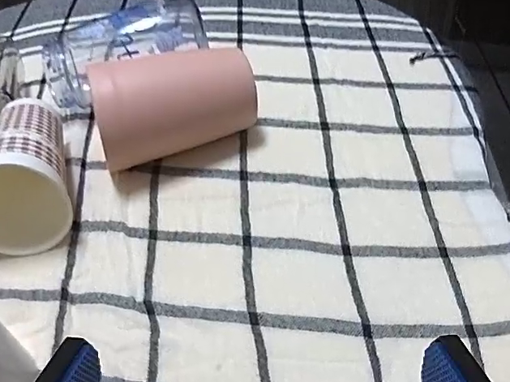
[request] Can you estimate how wide the pink cup at pixel column 160, row 105 actually is, in centimetres? Round it. Just the number.
[reply] 6
[request] how far away is the white cup at pixel column 11, row 200 from the pink cup at pixel column 160, row 105
In centimetres, please. Round it. Just the number.
[reply] 11
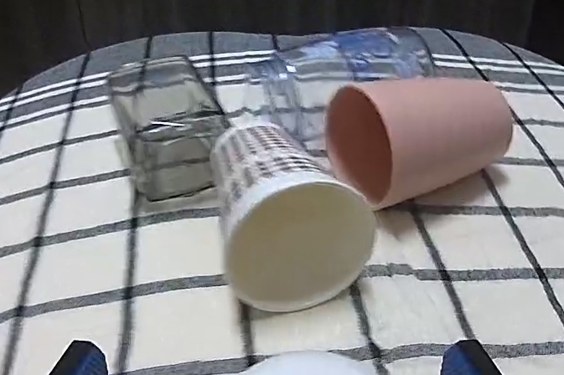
[request] how far away is the houndstooth paper cup at pixel column 301, row 230 from the pink cup at pixel column 403, row 140
In centimetres, please. Round it. Just the number.
[reply] 8
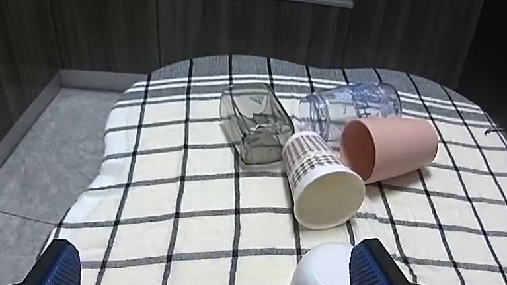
[request] how far away is the white cup at pixel column 327, row 190 from the pink cup at pixel column 379, row 149
In centimetres, please. Round it. Just the number.
[reply] 8
